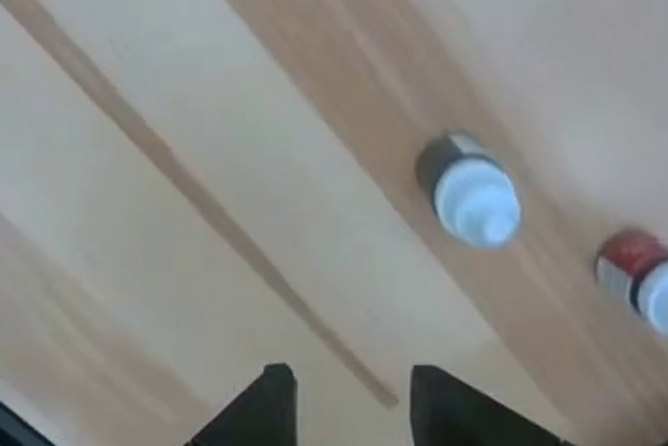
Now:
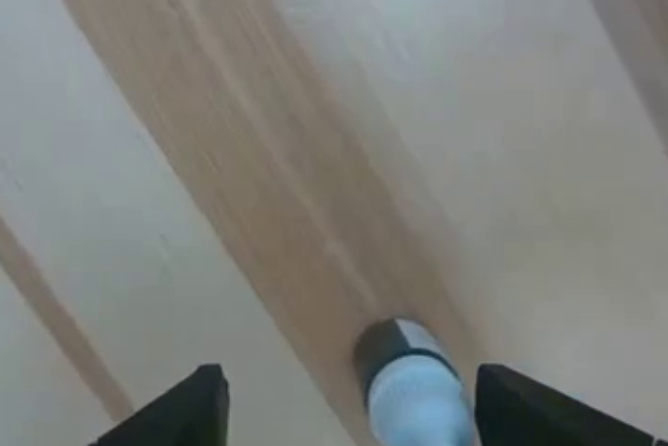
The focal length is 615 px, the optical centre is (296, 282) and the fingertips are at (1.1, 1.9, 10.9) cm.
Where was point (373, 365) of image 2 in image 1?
[434, 172]
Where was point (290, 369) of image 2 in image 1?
[365, 188]
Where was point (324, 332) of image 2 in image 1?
[390, 154]
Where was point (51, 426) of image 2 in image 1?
[182, 257]
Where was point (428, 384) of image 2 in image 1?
[478, 179]
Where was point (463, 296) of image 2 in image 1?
[504, 110]
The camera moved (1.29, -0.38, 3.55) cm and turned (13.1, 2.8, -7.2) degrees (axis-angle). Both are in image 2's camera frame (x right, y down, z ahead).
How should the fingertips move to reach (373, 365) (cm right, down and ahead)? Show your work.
Match in image 1: (434, 172)
Lens distortion: small
With the camera's turn undone = (434, 172) rotated by (-13.1, -2.8, 7.2) degrees = (405, 330)
Parallax in y = 330 − 365 = -35 px
Pixels from centre = 330 − 282 = 48 px
Depth = (focal length × move down − pixels from centre × move ahead) / parallax = (615 × (-0.38) − 48 × 3.55) / (-35) = (-233.7 − 170.4) / (-35) = -404.1 / (-35) = 11.5 cm
Right of the camera = (x − centre x) × depth / focal length = (373 − 296) × 11.5 / 615 = 1.4 cm
Down from the camera = (y − centre y) × depth / focal length = (365 − 282) × 11.5 / 615 = 1.6 cm
Offset = (right, down, depth) − fingertips = (1.4, 1.6, 11.5) − (1.1, 1.9, 10.9) = (0.3, -0.3, 0.6) cm
If I closed now, would that point be between the fingertips? maybe
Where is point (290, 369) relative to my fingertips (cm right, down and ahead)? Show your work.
Match in image 1: (365, 188)
Lens distortion: small
With the camera's turn undone = (365, 188) rotated by (-13.1, -2.8, 7.2) degrees = (337, 337)
Parallax in x = 337 − 290 = 47 px
Pixels from centre = 337 − 296 = 41 px
Depth = (focal length × move right − pixels from centre × move ahead) / parallax = (615 × 1.29 − 41 × 3.55) / 47 = (793.35 − 145.55) / 47 = 647.8 / 47 = 13.8 cm
Right of the camera = (x − centre x) × depth / focal length = (290 − 296) × 13.8 / 615 = -0.1 cm
Down from the camera = (y − centre y) × depth / focal length = (369 − 282) × 13.8 / 615 = 2.0 cm
Offset = (right, down, depth) − fingertips = (-0.1, 2.0, 13.8) − (1.1, 1.9, 10.9) = (-1.2, 0.1, 2.9) cm
If I closed now, would that point be between the fingertips? no
